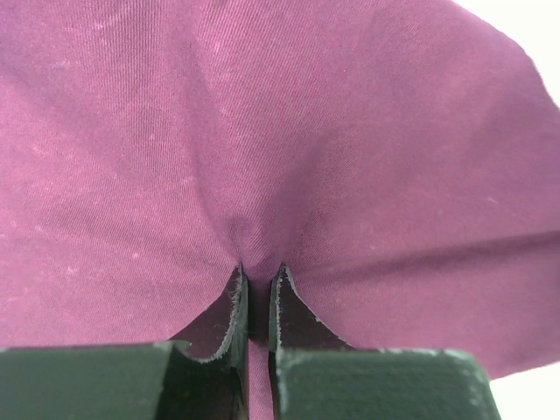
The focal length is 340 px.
**Question:** How far away from the viewer does point 393,114 sit?
**Answer:** Roughly 141 mm.

**Question:** What's the range from the camera to point 436,159?
**Answer:** Roughly 150 mm.

**Question:** Depth reading at point 196,131?
**Answer:** Roughly 133 mm.

**Question:** What is the true 3D distance from point 196,131 to point 162,127?
**Answer:** Roughly 16 mm.

**Question:** Give me the depth of point 101,284.
**Answer:** Roughly 149 mm.

**Question:** I want to know how far point 162,127 is from the camera.
**Answer:** Roughly 138 mm.

**Question:** What depth does the camera see point 185,156 at?
**Answer:** Roughly 139 mm.

**Question:** Estimate depth: point 31,216.
**Answer:** Roughly 144 mm.

